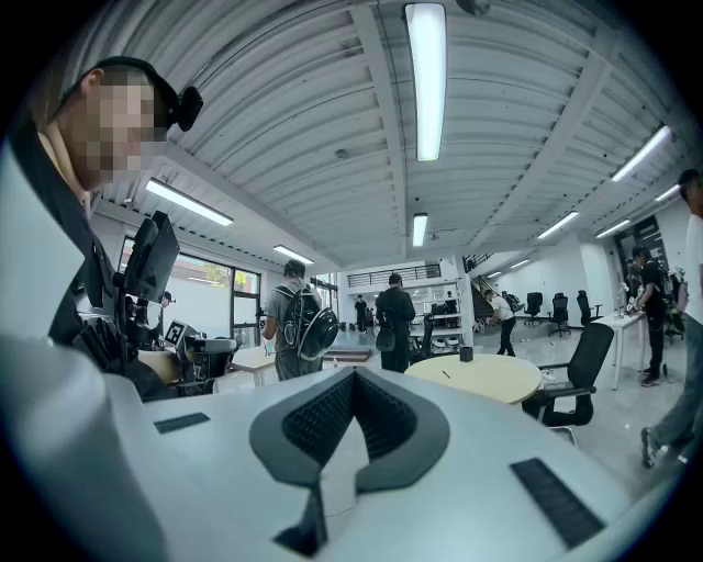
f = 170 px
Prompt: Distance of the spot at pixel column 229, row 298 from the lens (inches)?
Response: 143.6 in from the camera.

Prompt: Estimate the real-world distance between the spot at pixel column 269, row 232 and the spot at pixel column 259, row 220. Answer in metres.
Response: Around 0.709 m, point to point.

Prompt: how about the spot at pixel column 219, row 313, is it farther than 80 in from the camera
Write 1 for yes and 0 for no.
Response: 1

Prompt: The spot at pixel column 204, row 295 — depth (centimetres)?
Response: The spot at pixel column 204, row 295 sits about 310.1 cm away.

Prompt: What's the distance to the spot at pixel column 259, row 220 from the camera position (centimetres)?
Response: Somewhere near 225.4 cm.

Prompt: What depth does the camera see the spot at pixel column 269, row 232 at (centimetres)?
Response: That's 293.6 cm.

